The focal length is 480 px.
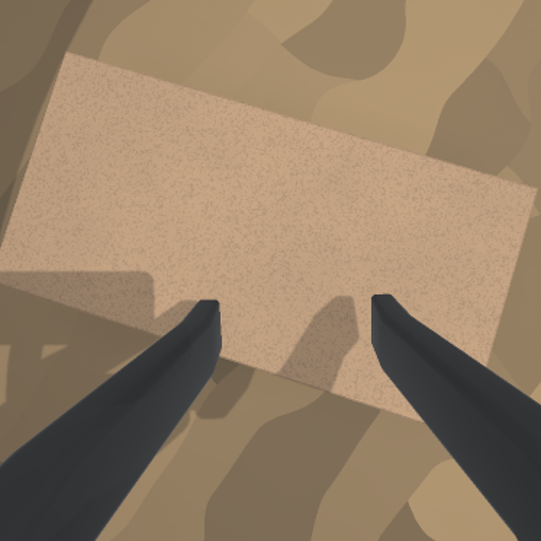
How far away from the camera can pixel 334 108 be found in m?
0.25

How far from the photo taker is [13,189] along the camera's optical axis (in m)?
0.27

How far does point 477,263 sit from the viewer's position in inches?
6.73

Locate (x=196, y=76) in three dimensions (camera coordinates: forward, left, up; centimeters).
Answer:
(25.6, 4.1, 10.7)

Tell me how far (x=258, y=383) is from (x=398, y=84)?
0.18m

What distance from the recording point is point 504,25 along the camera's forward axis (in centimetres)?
23.7

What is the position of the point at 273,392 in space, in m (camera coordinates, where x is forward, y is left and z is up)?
(0.260, -0.002, -0.063)

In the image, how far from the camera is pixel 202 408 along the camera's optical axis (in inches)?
10.41

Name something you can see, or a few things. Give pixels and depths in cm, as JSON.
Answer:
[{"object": "box", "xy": [255, 228], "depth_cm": 17.9}]

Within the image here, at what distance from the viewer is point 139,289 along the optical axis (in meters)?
0.18

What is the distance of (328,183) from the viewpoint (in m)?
0.17

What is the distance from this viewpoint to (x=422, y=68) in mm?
243
